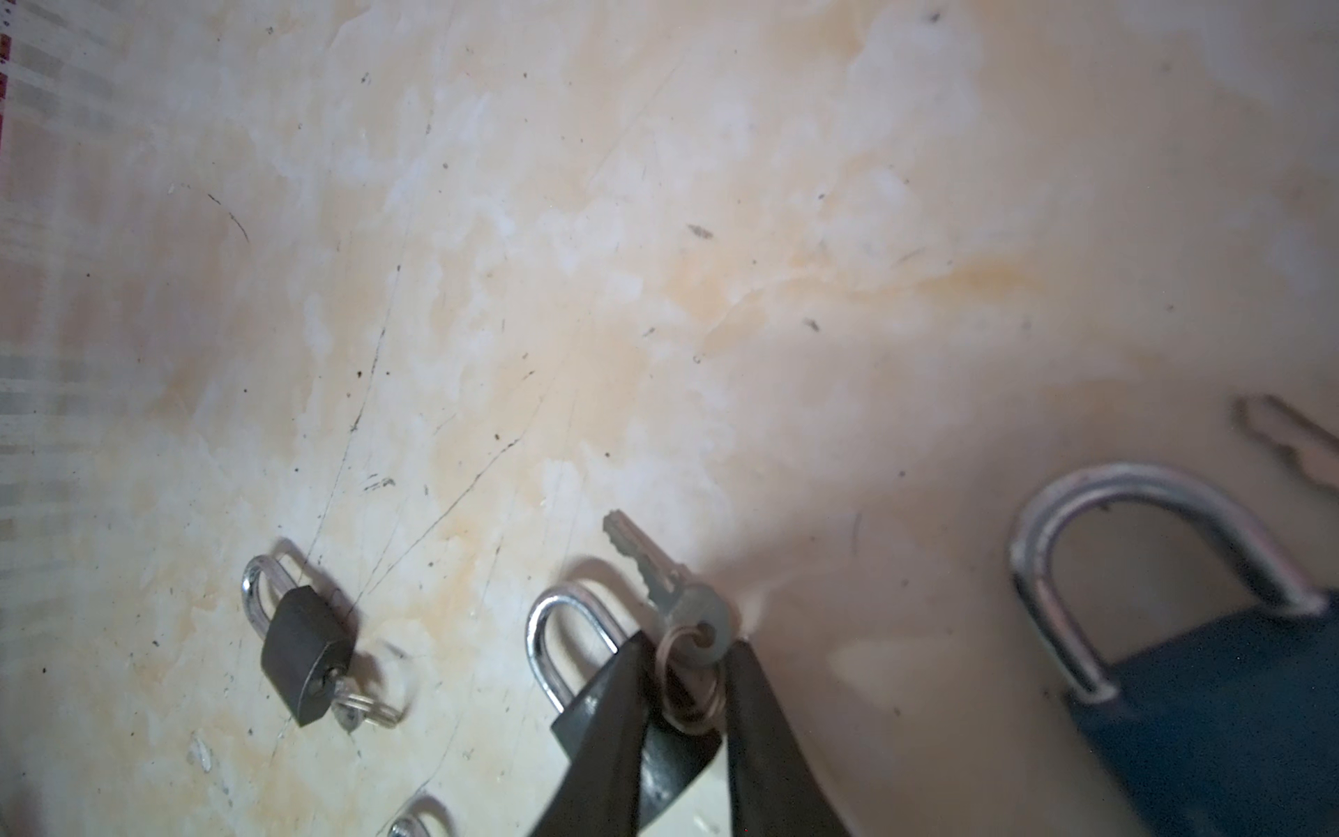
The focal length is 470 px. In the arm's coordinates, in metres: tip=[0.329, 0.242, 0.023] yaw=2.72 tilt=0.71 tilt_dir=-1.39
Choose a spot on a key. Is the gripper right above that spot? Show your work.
Key: at (685, 600)
Going straight down, the gripper lands at: (673, 677)
Offset right in the image ≈ 0.000 m
Offset up in the image ≈ 0.013 m
Image right, in the arm's axes = (cos(yaw), sin(yaw)) = (cos(2.72), sin(2.72)) = (-0.912, 0.409)
Image up, in the arm's axes = (-sin(yaw), cos(yaw)) = (-0.409, -0.912)
Move = offset right * image right + offset up * image up = 0.000 * (-0.912, 0.409) + 0.013 * (-0.409, -0.912) = (-0.005, -0.012) m
New position = tip + move = (0.329, 0.242) + (-0.005, -0.012) = (0.324, 0.230) m
Distance to move = sqrt((-0.005)^2 + (-0.012)^2) = 0.013 m
Lined up (within 0.02 m)? 0.013 < 0.02, so yes
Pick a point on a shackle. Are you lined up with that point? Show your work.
Shackle: at (1160, 486)
Going straight down, the gripper lands at: (673, 677)
Offset right in the image ≈ 0.079 m
Offset up in the image ≈ 0.037 m
Image right, in the arm's axes = (cos(yaw), sin(yaw)) = (cos(2.72), sin(2.72)) = (-0.912, 0.409)
Image up, in the arm's axes = (-sin(yaw), cos(yaw)) = (-0.409, -0.912)
Move = offset right * image right + offset up * image up = 0.079 * (-0.912, 0.409) + 0.037 * (-0.409, -0.912) = (-0.087, -0.001) m
New position = tip + move = (0.329, 0.242) + (-0.087, -0.001) = (0.242, 0.241) m
Distance to move = sqrt((-0.087)^2 + (-0.001)^2) = 0.087 m
Lined up (within 0.02 m)? 0.087 >= 0.02, so no
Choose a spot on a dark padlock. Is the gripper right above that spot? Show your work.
Dark padlock: at (309, 643)
Going straight down, the gripper lands at: (673, 677)
Offset right in the image ≈ -0.132 m
Offset up in the image ≈ -0.014 m, after correcting for the viewing angle (in raw pixels, the point is above the landing spot)
Image right, in the arm's axes = (cos(yaw), sin(yaw)) = (cos(2.72), sin(2.72)) = (-0.912, 0.409)
Image up, in the arm's axes = (-sin(yaw), cos(yaw)) = (-0.409, -0.912)
Move = offset right * image right + offset up * image up = -0.132 * (-0.912, 0.409) + (-0.014) * (-0.409, -0.912) = (0.126, -0.041) m
New position = tip + move = (0.329, 0.242) + (0.126, -0.041) = (0.455, 0.201) m
Distance to move = sqrt(0.126^2 + (-0.041)^2) = 0.133 m
Lined up (within 0.02 m)? 0.133 >= 0.02, so no
